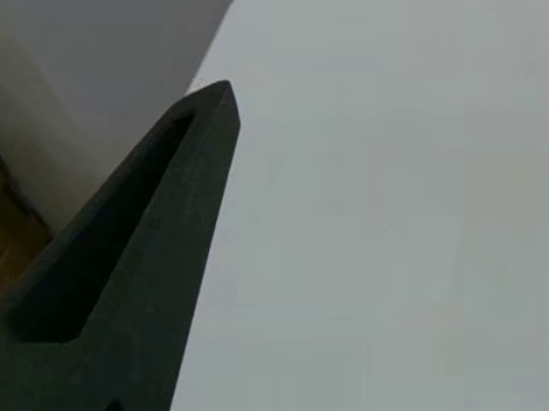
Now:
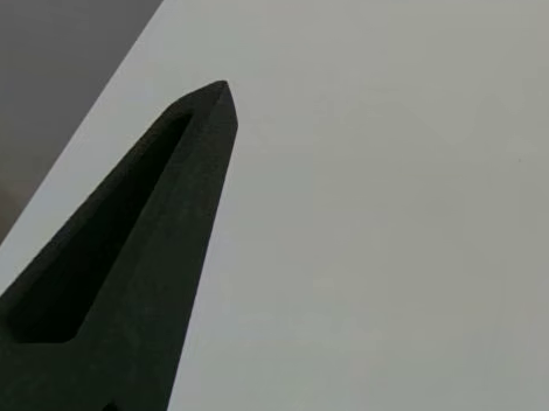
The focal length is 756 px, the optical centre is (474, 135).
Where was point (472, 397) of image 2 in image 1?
[544, 360]
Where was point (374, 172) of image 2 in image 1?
[441, 153]
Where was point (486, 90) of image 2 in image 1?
[543, 66]
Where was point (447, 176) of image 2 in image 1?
[510, 154]
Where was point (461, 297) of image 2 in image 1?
[529, 268]
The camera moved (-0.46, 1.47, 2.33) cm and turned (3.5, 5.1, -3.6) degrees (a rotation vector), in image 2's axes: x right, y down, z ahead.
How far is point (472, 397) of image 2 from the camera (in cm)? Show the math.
Match in image 1: (544, 360)
Lens distortion: small
With the camera's turn undone = (544, 360) rotated by (-3.5, -5.1, 3.6) degrees = (461, 412)
Shift in y = 412 - 397 = 15 px
Pixels from centre = 412 - 135 = 277 px
Depth = (focal length × move down - pixels from centre × move ahead) / shift = (756 × 1.47 - 277 × 2.33) / 15 = (1111.32 - 645.41) / 15 = 465.91 / 15 = 31.1 cm
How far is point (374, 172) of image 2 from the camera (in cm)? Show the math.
Match in image 1: (441, 153)
Lens distortion: small
With the camera's turn undone = (441, 153) rotated by (-3.5, -5.1, 3.6) degrees = (370, 195)
Shift in y = 195 - 172 = 23 px
Pixels from centre = 195 - 135 = 60 px
Depth = (focal length × move down - pixels from centre × move ahead) / shift = (756 × 1.47 - 60 × 2.33) / 23 = (1111.32 - 139.8) / 23 = 971.52 / 23 = 42.2 cm
